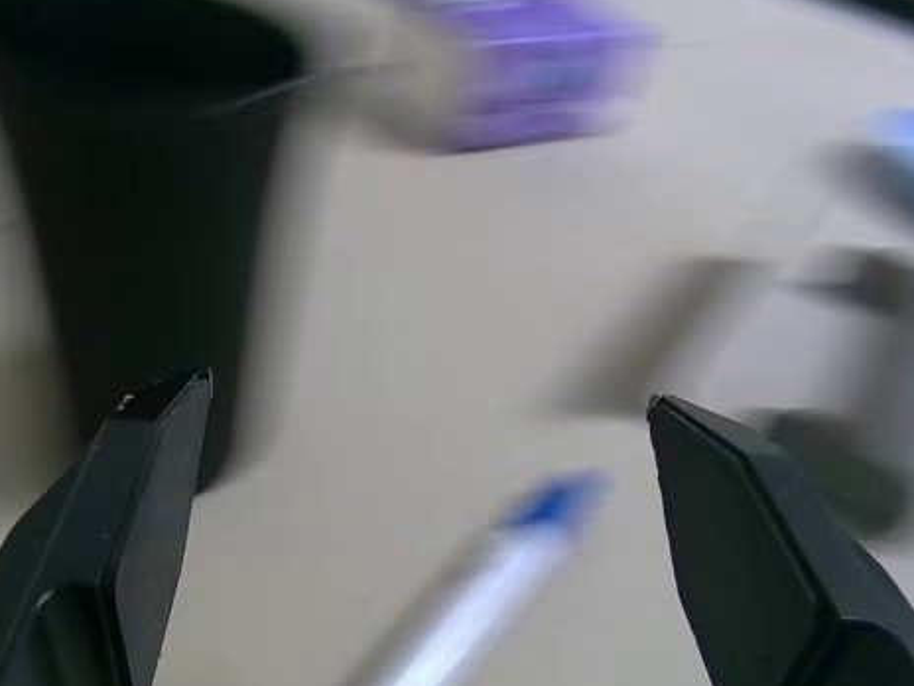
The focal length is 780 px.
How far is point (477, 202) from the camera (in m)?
0.384
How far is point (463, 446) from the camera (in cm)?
25.7
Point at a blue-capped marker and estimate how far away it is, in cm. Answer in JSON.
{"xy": [422, 667], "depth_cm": 18.5}
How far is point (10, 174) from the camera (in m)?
0.150
